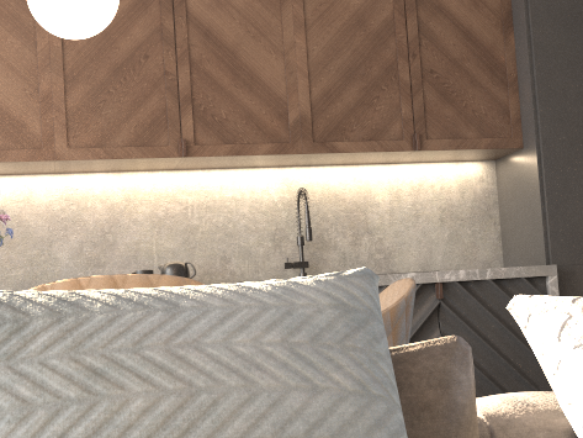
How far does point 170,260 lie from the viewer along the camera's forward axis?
5.28 metres

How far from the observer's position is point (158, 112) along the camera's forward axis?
5.01 meters

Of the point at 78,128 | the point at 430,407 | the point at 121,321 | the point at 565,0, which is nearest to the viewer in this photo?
the point at 121,321

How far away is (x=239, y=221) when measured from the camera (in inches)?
212

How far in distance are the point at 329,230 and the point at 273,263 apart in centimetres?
34

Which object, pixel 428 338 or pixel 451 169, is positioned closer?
pixel 428 338

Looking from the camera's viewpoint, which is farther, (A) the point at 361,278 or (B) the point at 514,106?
(B) the point at 514,106

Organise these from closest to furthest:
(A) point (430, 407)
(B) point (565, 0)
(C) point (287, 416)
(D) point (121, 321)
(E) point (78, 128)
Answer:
(C) point (287, 416), (D) point (121, 321), (A) point (430, 407), (E) point (78, 128), (B) point (565, 0)

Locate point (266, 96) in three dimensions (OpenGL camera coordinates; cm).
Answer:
(-11, 57, -514)

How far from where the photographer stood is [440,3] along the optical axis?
17.7ft

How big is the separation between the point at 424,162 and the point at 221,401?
184 inches

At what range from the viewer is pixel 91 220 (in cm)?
522

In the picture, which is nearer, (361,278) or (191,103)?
(361,278)

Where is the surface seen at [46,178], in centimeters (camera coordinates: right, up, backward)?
(-116, 19, -520)

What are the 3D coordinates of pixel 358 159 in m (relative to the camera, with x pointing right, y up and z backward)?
(0.33, 0.29, -5.41)

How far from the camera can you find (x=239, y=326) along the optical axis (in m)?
1.12

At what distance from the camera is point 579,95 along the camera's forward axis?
17.5 ft

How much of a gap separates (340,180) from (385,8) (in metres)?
0.88

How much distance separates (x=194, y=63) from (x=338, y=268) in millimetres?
1247

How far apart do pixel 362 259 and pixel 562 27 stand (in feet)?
4.94

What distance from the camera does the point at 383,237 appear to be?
5.54 meters

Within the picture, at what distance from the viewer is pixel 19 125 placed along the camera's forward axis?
4.86 metres

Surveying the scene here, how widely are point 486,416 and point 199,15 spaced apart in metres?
3.95
